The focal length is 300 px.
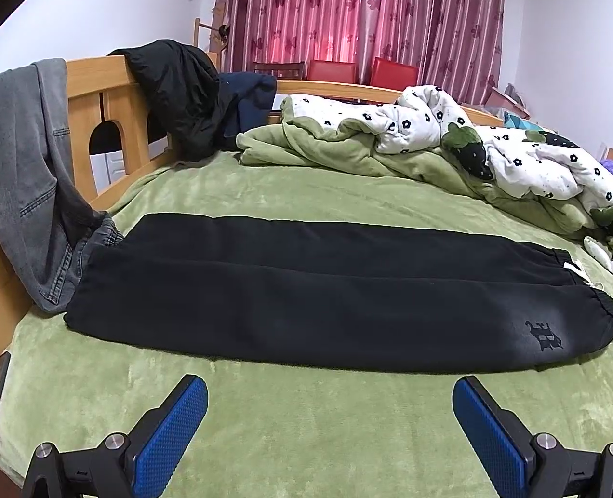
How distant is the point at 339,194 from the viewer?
0.70m

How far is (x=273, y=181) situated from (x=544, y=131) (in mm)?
885

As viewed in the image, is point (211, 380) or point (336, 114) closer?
point (211, 380)

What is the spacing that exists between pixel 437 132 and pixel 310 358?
76.7 centimetres

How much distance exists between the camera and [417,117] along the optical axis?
751 mm

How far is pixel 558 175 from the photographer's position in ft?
1.94

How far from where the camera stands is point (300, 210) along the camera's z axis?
2.010ft

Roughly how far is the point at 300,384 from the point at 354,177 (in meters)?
0.65

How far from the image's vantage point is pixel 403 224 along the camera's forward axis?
58.7 centimetres

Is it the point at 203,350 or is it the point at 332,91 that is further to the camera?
the point at 332,91

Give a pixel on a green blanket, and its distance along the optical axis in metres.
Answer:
(336,440), 0.222 metres

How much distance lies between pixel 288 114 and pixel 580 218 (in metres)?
0.99

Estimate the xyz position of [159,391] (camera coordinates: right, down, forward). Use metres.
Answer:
(-0.156, 0.139, 0.253)

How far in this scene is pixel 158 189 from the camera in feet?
2.32

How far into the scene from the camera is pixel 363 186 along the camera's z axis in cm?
74.8

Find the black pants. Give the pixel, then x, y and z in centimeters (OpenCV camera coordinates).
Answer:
[336, 291], at (3.6, 5.1, 35.4)

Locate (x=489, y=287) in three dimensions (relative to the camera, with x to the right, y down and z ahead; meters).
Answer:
(0.265, 0.049, 0.369)

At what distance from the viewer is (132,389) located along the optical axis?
250 mm

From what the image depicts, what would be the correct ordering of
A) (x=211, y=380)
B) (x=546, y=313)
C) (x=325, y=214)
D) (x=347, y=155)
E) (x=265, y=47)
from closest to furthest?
(x=211, y=380) < (x=546, y=313) < (x=325, y=214) < (x=347, y=155) < (x=265, y=47)
